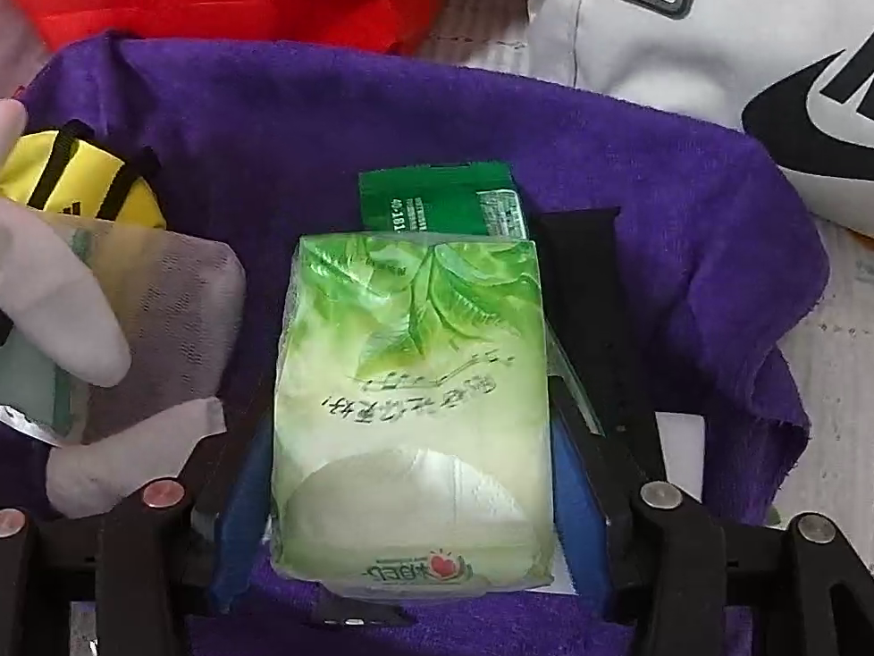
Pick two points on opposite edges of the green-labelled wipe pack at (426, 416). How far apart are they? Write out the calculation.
Actual span ≈ 5.3 cm
Endpoints: (275, 416), (548, 416)
Span in pixels = 548 - 275 = 273 px
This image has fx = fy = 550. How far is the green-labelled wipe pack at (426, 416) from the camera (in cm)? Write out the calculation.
Depth = focal length · actual span / span in pixels = 550 · 5.3 / 273 = 10.7 cm
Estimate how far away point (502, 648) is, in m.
0.128
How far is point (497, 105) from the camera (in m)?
0.184
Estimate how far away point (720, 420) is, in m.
0.125
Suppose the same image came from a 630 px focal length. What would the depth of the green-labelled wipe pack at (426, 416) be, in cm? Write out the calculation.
Depth = focal length · actual span / span in pixels = 630 · 5.3 / 273 = 12.2 cm
